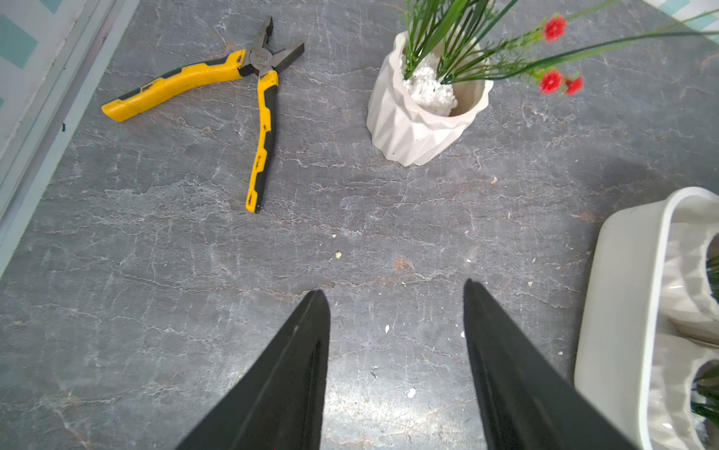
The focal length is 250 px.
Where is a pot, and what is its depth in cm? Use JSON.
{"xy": [410, 133], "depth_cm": 22.1}
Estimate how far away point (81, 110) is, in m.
0.221
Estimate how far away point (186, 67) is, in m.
0.236
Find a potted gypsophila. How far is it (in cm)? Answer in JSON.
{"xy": [440, 71], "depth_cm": 20.1}
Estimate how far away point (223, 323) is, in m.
0.209
